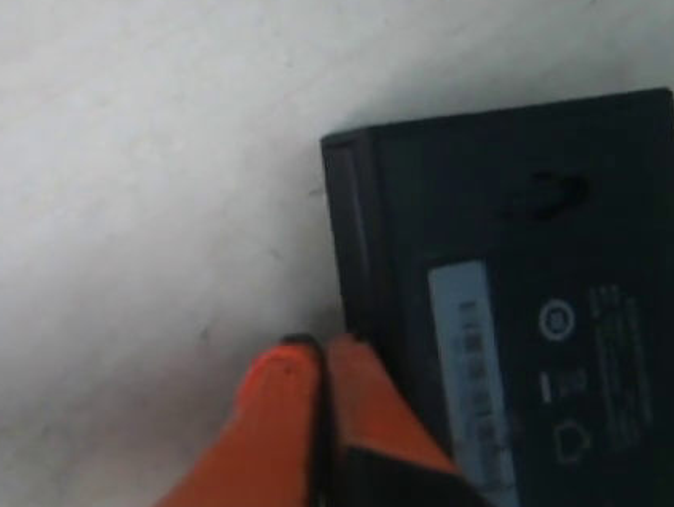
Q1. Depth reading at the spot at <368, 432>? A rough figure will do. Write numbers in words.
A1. Ninety millimetres

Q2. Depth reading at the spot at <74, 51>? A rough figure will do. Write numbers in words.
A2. One hundred seventeen millimetres

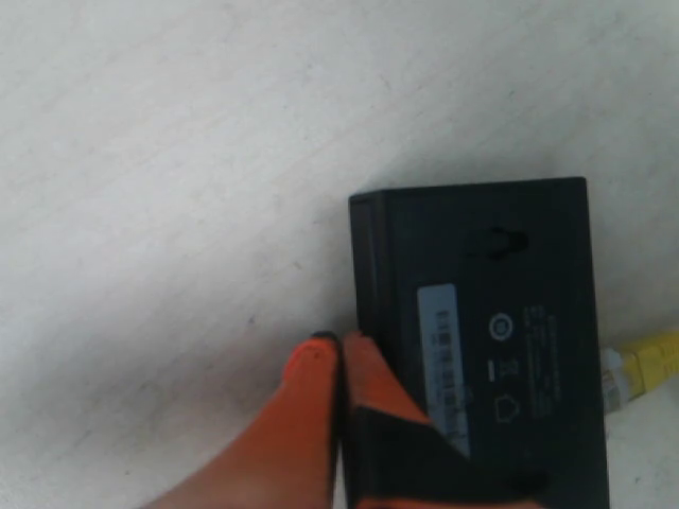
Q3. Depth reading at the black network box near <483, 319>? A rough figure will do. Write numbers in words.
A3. One hundred twelve millimetres

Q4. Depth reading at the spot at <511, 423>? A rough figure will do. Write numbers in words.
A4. One hundred thirteen millimetres

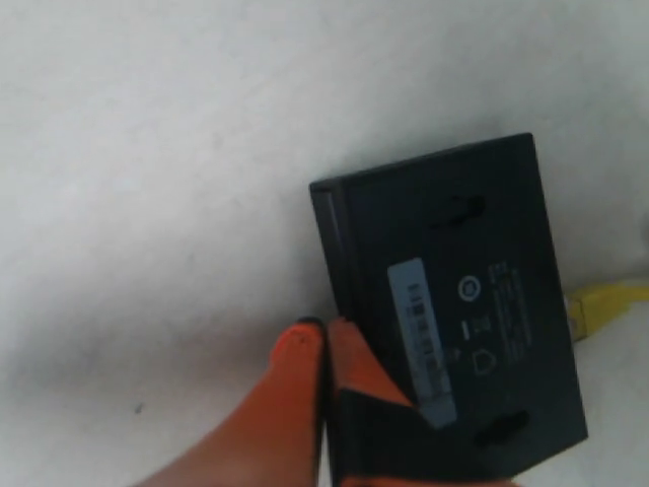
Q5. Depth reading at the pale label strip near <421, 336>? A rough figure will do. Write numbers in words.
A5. One hundred eleven millimetres

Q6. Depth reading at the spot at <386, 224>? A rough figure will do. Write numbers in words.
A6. One hundred eight millimetres

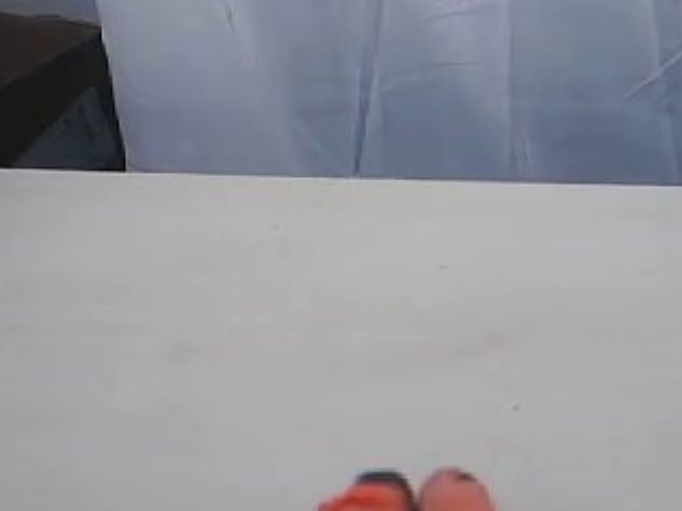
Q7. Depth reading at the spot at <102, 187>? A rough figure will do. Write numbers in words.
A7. Seven hundred thirty-five millimetres

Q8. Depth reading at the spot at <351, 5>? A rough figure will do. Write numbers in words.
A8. Eight hundred three millimetres

